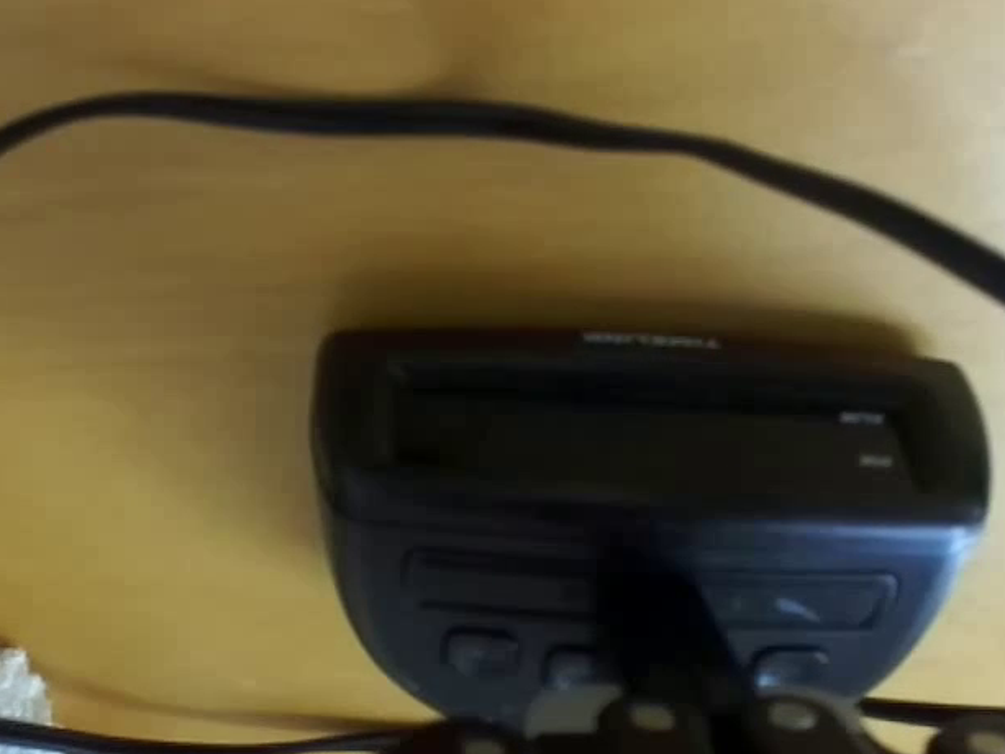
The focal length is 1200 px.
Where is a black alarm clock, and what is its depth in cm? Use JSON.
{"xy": [677, 433], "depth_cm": 17.3}
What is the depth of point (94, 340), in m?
0.20
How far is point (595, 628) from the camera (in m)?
0.18
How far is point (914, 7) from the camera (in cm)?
16.4
